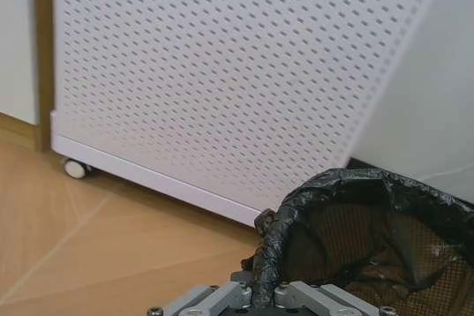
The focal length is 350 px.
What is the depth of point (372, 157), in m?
1.118
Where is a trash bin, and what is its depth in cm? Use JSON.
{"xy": [376, 233], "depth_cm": 27.3}
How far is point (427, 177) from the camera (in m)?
1.097
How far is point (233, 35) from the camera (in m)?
0.526
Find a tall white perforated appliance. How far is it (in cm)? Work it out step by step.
Location: (215, 94)
Opposite edges: (56, 102), (375, 102)
Apparent size = 375 - 56 = 319 px
Actual size ~ 58.0 cm
Depth = focal length * actual size / apparent size = 350 * 58.0 / 319 = 63.6 cm
